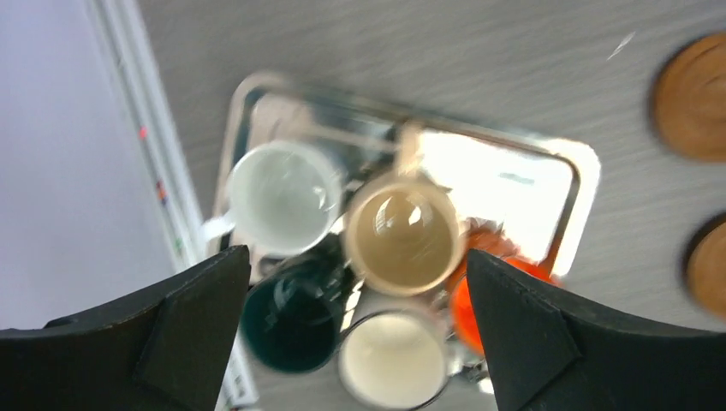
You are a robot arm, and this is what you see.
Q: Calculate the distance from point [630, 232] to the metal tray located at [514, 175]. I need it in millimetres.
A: I get 124 millimetres.
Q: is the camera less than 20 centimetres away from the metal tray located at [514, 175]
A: No.
